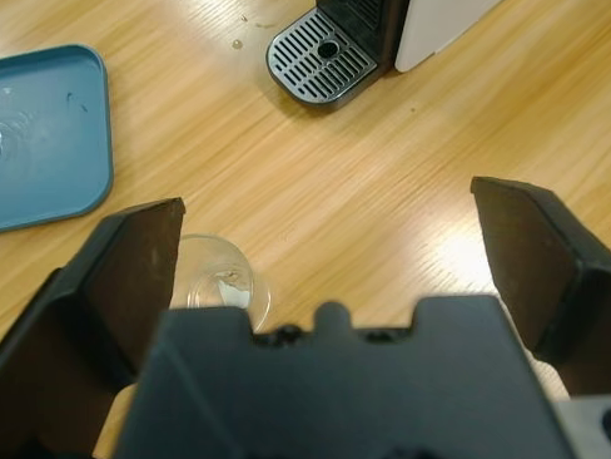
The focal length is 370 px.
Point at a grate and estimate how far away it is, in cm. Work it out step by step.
Location: (316, 63)
Endpoints: (285, 30), (346, 92)
Span in the image = √((346 − 285)² + (92 − 30)²) = 87 px
True span ≈ 8.1 cm
Distance = focal length × true span ÷ span in the image = 370 × 8.1 ÷ 87 = 34.4 cm
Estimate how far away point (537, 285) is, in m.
0.086
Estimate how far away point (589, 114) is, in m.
0.338
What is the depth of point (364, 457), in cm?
4.0
